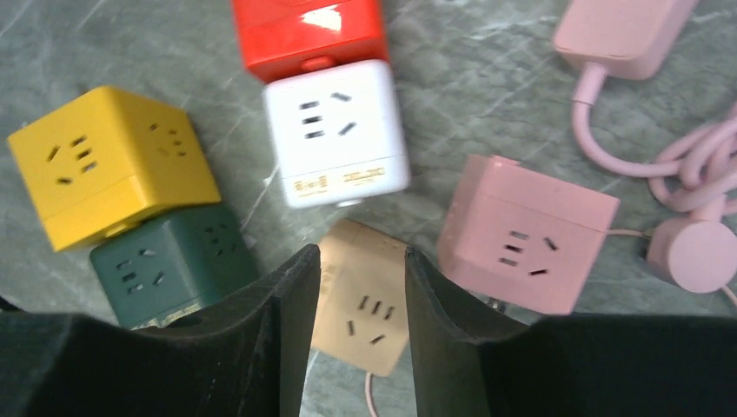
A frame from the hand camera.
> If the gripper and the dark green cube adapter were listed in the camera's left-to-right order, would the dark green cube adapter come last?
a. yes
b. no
b. no
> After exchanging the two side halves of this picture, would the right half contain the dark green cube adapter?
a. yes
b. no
a. yes
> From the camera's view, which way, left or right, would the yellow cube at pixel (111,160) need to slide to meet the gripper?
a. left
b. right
b. right
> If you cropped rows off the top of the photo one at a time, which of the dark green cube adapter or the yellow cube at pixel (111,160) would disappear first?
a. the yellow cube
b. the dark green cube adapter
a. the yellow cube
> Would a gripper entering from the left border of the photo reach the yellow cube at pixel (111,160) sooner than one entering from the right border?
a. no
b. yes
b. yes
